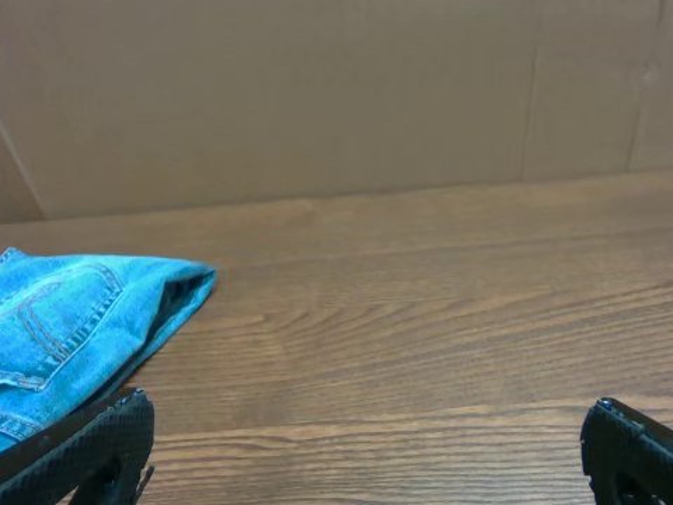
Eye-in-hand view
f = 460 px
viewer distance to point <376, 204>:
583 millimeters
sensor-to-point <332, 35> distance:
522 millimeters
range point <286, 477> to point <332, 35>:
458 millimeters
